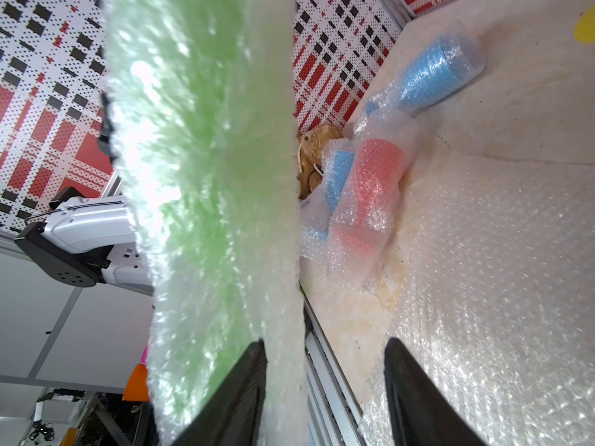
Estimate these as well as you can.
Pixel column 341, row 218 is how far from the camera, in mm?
about 421 millimetres

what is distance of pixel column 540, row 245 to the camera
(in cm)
about 23.1 centimetres

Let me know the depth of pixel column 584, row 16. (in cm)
about 28.8 centimetres

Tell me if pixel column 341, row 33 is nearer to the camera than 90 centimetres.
yes

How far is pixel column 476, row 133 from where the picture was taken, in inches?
about 13.9 inches

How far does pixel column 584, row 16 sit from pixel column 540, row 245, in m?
about 0.311 metres

